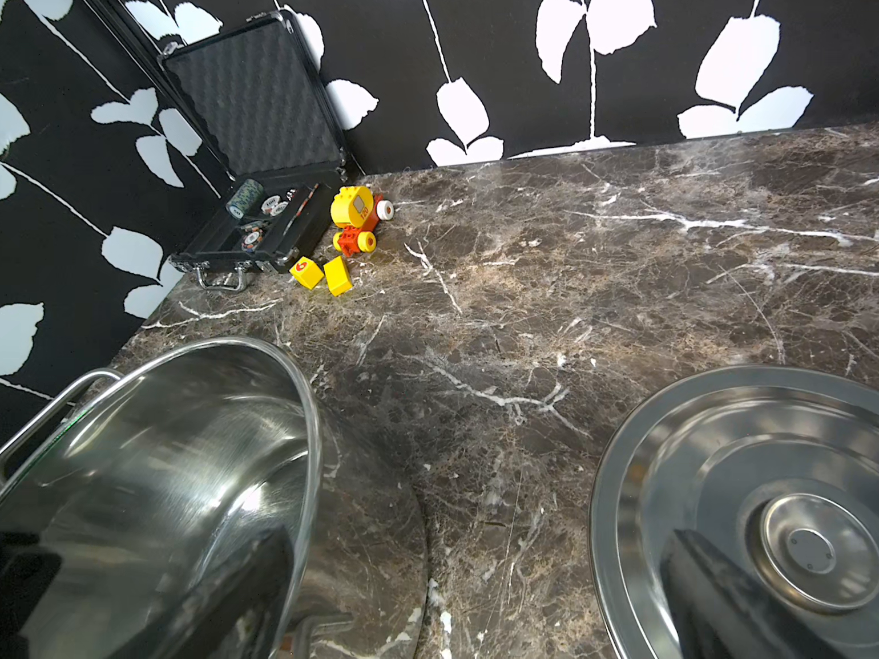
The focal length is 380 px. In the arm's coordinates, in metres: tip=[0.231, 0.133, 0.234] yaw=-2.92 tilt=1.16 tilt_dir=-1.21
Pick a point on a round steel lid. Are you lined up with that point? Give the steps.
Round steel lid: pixel (843, 496)
Where the gripper would land if lowered vertically: (571, 615)
Error right in the picture ≈ 0.181 m
Error up in the picture ≈ 0.057 m
Picture right, in the arm's axes = (cos(yaw), sin(yaw)) = (cos(-2.92), sin(-2.92)) = (-0.976, -0.220)
Picture up, in the arm's axes = (-sin(yaw), cos(yaw)) = (0.220, -0.976)
Move = error right × picture right + error up × picture up = 0.181 × (-0.976, -0.220) + 0.057 × (0.220, -0.976) = (-0.164, -0.095) m
Target = tip + move = (0.231, 0.133) + (-0.164, -0.095) = (0.067, 0.038) m
Length of the move = √((-0.164)² + (-0.095)²) = 0.190 m
Lined up (within 0.02 m)? 0.190 ≥ 0.02, so no
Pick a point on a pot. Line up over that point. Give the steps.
Pot: pixel (204, 455)
Where the gripper would land if lowered vertically: (571, 615)
Error right in the picture ≈ -0.278 m
Error up in the picture ≈ 0.099 m
Picture right, in the arm's axes = (cos(yaw), sin(yaw)) = (cos(-2.92), sin(-2.92)) = (-0.976, -0.220)
Picture up, in the arm's axes = (-sin(yaw), cos(yaw)) = (0.220, -0.976)
Move = error right × picture right + error up × picture up = -0.278 × (-0.976, -0.220) + 0.099 × (0.220, -0.976) = (0.293, -0.035) m
Target = tip + move = (0.231, 0.133) + (0.293, -0.035) = (0.524, 0.098) m
Length of the move = √(0.293² + (-0.035)²) = 0.295 m
Lined up before moving (within 0.02 m)? 0.295 ≥ 0.02, so no
